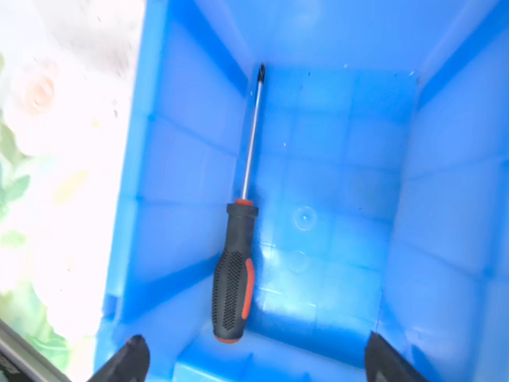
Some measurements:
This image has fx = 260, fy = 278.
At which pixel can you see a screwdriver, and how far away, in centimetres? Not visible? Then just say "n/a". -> (244, 204), 20 centimetres
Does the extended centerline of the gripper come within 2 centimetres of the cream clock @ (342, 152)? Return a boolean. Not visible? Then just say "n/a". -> n/a
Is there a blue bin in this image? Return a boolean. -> true
